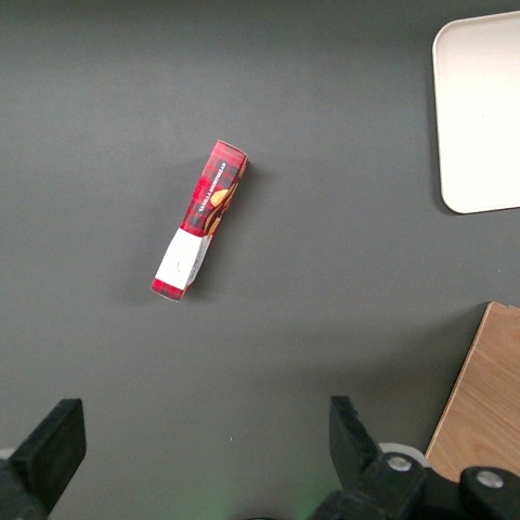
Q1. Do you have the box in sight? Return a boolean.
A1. True

